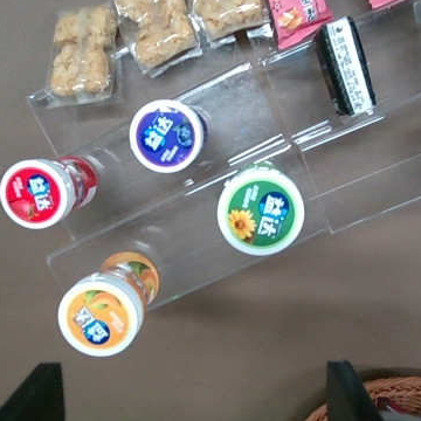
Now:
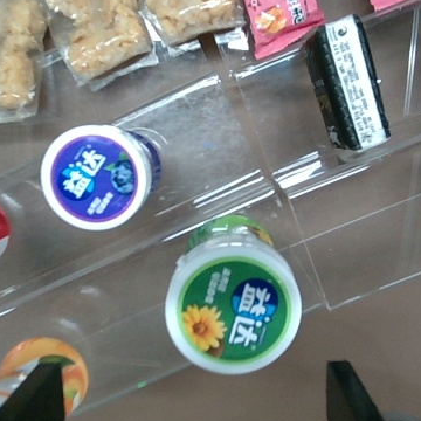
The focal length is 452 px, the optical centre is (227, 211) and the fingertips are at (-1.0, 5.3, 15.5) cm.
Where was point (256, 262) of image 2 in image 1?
[275, 182]
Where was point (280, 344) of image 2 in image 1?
[290, 235]
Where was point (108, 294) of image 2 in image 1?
[173, 221]
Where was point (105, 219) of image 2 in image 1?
[173, 164]
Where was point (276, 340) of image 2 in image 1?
[288, 232]
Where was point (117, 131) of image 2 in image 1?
[180, 104]
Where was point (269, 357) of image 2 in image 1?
[284, 243]
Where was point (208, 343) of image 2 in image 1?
[245, 234]
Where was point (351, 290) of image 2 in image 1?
[348, 219]
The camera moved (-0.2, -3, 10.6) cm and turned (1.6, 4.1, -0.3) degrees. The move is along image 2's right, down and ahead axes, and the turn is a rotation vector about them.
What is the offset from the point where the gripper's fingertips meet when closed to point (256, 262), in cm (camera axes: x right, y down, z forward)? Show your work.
Same point in image 1: (275, 182)
Lens distortion: small
Without the rotation = (275, 182) rotated by (-1.6, -4.1, 0.3) degrees = (243, 195)
Shift in y = 195 - 262 = -67 px
Pixels from centre = 195 - 211 = -16 px
Depth = (focal length × move down - pixels from centre × move ahead) / shift = (452 × (-3) - (-16) × 10.6) / (-67) = (-1356 - (-169.6)) / (-67) = -1186.4 / (-67) = 17.7 cm
Right of the camera = (x - centre x) × depth / focal length = (256 - 227) × 17.7 / 452 = 1.1 cm
Down from the camera = (y - centre y) × depth / focal length = (262 - 211) × 17.7 / 452 = 2.0 cm
Offset = (right, down, depth) - fingertips = (1.1, 2.0, 17.7) - (-1.0, 5.3, 15.5) = (2.1, -3.3, 2.2) cm
Would closing now pinch that exact spot? no
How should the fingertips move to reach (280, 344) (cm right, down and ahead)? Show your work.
Same point in image 1: (290, 235)
Lens distortion: small
Without the rotation = (290, 235) rotated by (-1.6, -4.1, 0.3) degrees = (257, 248)
Shift in y = 248 - 344 = -96 px
Pixels from centre = 248 - 211 = 37 px
Depth = (focal length × move down - pixels from centre × move ahead) / shift = (452 × (-3) - 37 × 10.6) / (-96) = (-1356 - 392.2) / (-96) = -1748.2 / (-96) = 18.2 cm
Right of the camera = (x - centre x) × depth / focal length = (280 - 227) × 18.2 / 452 = 2.1 cm
Down from the camera = (y - centre y) × depth / focal length = (344 - 211) × 18.2 / 452 = 5.4 cm
Offset = (right, down, depth) - fingertips = (2.1, 5.4, 18.2) - (-1.0, 5.3, 15.5) = (3.1, 0.1, 2.7) cm
Would closing now pinch that exact spot? no
